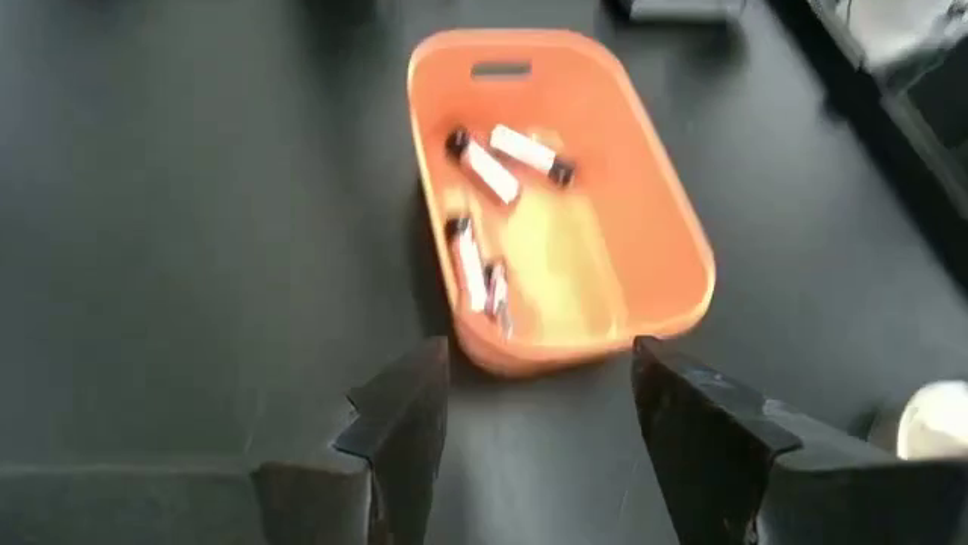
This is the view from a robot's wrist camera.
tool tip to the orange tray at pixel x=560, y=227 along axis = 0.163 metres
